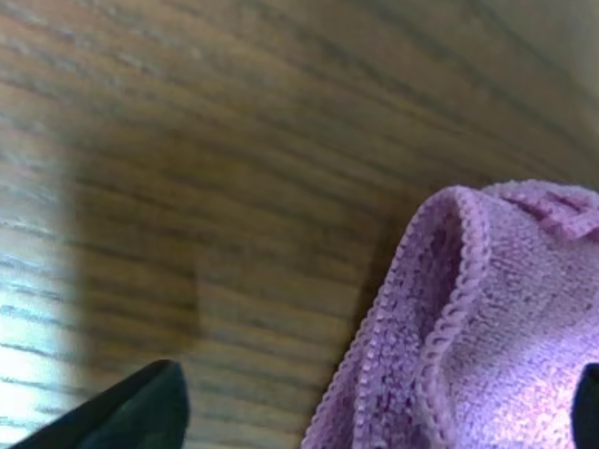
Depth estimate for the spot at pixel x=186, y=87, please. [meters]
Estimated at 0.106 m.
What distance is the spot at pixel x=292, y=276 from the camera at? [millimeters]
Somewhere near 118 mm.
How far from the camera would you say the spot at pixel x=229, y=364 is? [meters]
Depth: 0.118 m.
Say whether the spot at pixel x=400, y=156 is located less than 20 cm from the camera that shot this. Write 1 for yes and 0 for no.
1
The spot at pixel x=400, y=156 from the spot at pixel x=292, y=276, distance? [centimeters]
Roughly 3.9 cm.
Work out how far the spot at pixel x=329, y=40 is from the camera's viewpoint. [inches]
I'd say 4.4 in.
